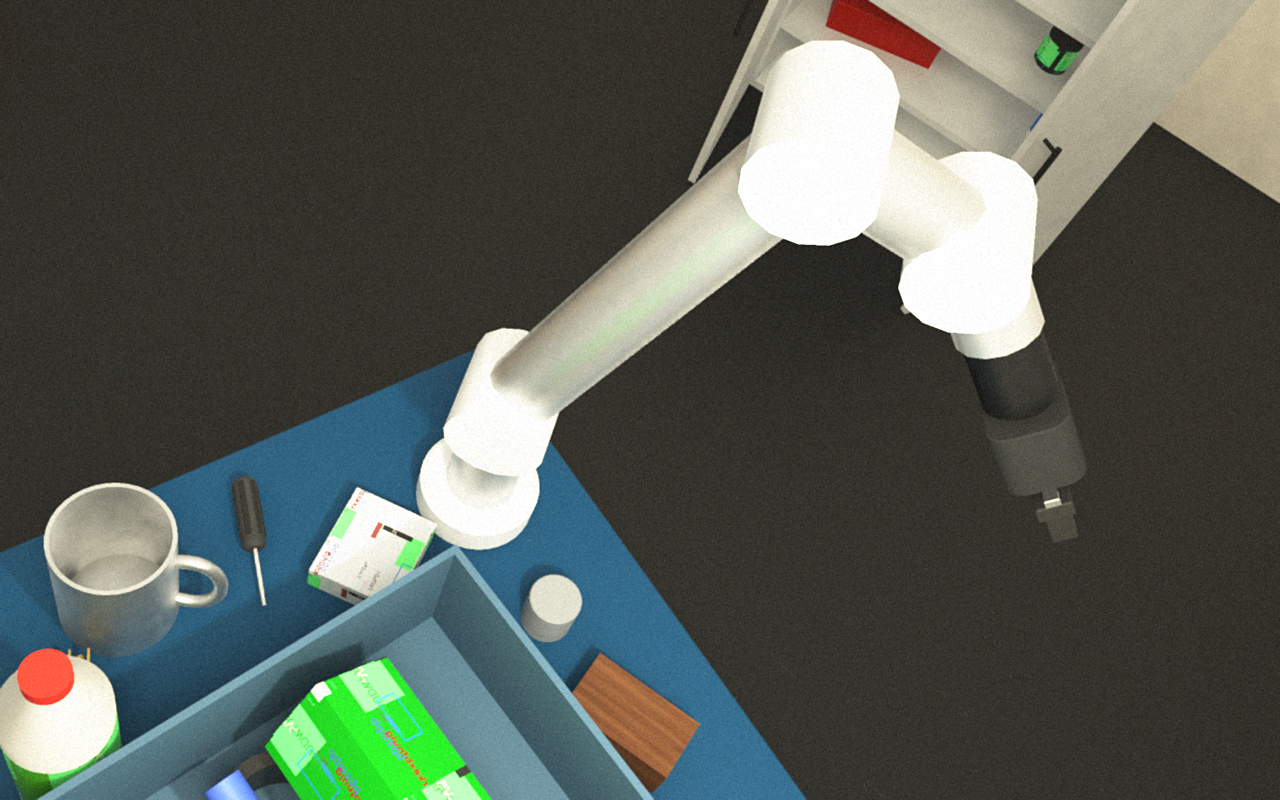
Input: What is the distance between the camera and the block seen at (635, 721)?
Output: 1.018 meters.
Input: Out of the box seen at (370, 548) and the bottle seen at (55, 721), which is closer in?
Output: The bottle, I think.
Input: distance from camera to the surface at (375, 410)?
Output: 1.151 meters, roughly.
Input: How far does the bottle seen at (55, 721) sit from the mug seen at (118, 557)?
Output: My estimate is 0.248 meters.
